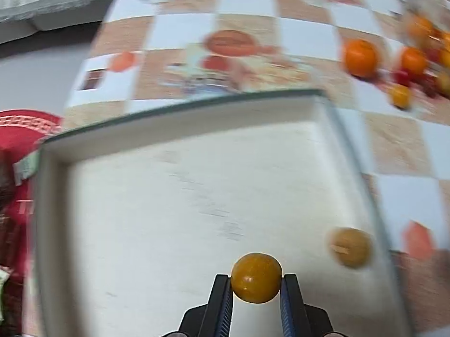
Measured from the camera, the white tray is 0.191m away.
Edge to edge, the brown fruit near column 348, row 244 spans 0.027m.
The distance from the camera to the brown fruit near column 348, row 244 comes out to 0.178m.
